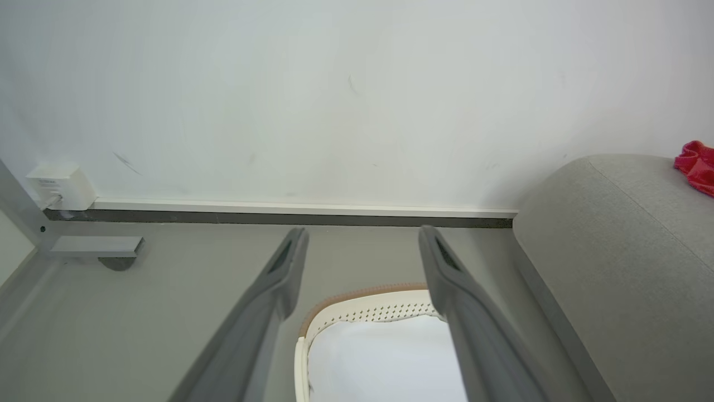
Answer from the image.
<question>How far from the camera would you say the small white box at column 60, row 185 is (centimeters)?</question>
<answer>54.2 cm.</answer>
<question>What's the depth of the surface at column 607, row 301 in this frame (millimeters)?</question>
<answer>430 mm.</answer>
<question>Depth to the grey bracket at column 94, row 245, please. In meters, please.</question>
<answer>0.530 m.</answer>
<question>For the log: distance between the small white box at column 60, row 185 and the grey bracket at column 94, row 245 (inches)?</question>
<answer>6.2 in.</answer>
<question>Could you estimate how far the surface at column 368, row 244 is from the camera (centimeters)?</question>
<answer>72.3 cm.</answer>
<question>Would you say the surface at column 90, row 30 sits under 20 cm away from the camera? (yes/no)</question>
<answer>No.</answer>
